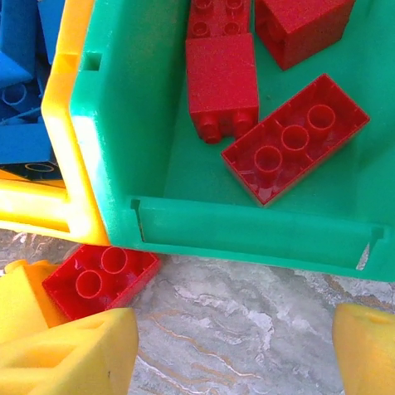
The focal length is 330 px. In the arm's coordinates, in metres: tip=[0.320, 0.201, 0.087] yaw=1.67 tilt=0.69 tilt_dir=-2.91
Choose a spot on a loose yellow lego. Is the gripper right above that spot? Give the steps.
Loose yellow lego: pixel (6, 303)
Going straight down, the gripper lands at: (251, 303)
Error right in the picture ~ -0.105 m
Error up in the picture ~ 0.003 m
Picture right, in the arm's axes = (cos(yaw), sin(yaw)) = (cos(1.67), sin(1.67)) = (-0.099, 0.995)
Picture up, in the arm's axes = (-sin(yaw), cos(yaw)) = (-0.995, -0.099)
Move = error right * picture right + error up * picture up = -0.105 * (-0.099, 0.995) + 0.003 * (-0.995, -0.099) = (0.007, -0.105) m
New position = tip + move = (0.320, 0.201) + (0.007, -0.105) = (0.327, 0.096) m
Distance to move = sqrt(0.007**2 + (-0.105)**2) = 0.105 m
Lined up (within 0.02 m)? 0.105 >= 0.02, so no
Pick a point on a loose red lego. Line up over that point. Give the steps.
Loose red lego: pixel (102, 280)
Going straight down, the gripper lands at: (251, 303)
Error right in the picture ~ -0.066 m
Error up in the picture ~ 0.013 m
Picture right, in the arm's axes = (cos(yaw), sin(yaw)) = (cos(1.67), sin(1.67)) = (-0.099, 0.995)
Picture up, in the arm's axes = (-sin(yaw), cos(yaw)) = (-0.995, -0.099)
Move = error right * picture right + error up * picture up = -0.066 * (-0.099, 0.995) + 0.013 * (-0.995, -0.099) = (-0.006, -0.067) m
New position = tip + move = (0.320, 0.201) + (-0.006, -0.067) = (0.314, 0.134) m
Distance to move = sqrt((-0.006)**2 + (-0.067)**2) = 0.067 m
Lined up before the move (within 0.02 m)? 0.067 >= 0.02, so no
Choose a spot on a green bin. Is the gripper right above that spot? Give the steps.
Green bin: pixel (247, 236)
Going straight down, the gripper lands at: (251, 303)
Error right in the picture ~ 0.002 m
Error up in the picture ~ 0.028 m
Picture right, in the arm's axes = (cos(yaw), sin(yaw)) = (cos(1.67), sin(1.67)) = (-0.099, 0.995)
Picture up, in the arm's axes = (-sin(yaw), cos(yaw)) = (-0.995, -0.099)
Move = error right * picture right + error up * picture up = 0.002 * (-0.099, 0.995) + 0.028 * (-0.995, -0.099) = (-0.028, -0.001) m
New position = tip + move = (0.320, 0.201) + (-0.028, -0.001) = (0.292, 0.200) m
Distance to move = sqrt((-0.028)**2 + (-0.001)**2) = 0.028 m
Lined up (within 0.02 m)? 0.028 >= 0.02, so no
